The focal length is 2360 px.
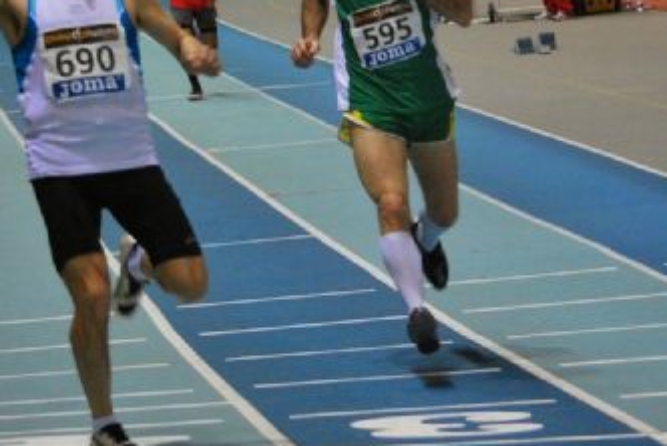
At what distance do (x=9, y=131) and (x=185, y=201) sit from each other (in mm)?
4986

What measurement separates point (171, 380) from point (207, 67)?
2.09 meters

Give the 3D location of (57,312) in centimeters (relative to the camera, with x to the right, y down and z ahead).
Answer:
(-133, 43, 1144)

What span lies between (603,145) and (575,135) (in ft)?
2.17

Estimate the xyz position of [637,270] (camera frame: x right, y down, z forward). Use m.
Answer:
(1.47, 0.23, 11.34)

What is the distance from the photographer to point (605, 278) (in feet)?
36.7

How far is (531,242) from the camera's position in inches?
489

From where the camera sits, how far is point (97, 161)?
795cm

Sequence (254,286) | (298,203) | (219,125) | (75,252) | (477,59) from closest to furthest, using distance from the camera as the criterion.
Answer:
(75,252)
(254,286)
(298,203)
(219,125)
(477,59)

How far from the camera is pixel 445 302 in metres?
10.9

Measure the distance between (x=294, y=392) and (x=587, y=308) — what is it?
192cm

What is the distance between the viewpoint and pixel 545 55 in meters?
22.5

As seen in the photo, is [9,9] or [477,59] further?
[477,59]

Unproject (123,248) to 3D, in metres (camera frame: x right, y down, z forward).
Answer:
(-0.81, 0.10, 9.17)

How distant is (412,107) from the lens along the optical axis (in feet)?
31.5

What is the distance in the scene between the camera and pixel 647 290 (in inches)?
425

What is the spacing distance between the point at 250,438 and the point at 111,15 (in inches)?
62.4

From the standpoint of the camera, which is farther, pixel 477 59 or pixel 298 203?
pixel 477 59

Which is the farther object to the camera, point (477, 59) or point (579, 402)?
point (477, 59)

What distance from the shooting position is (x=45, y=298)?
467 inches

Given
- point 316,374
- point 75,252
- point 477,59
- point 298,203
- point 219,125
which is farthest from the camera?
point 477,59

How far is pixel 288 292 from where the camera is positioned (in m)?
11.4

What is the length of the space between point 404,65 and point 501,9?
1825 cm
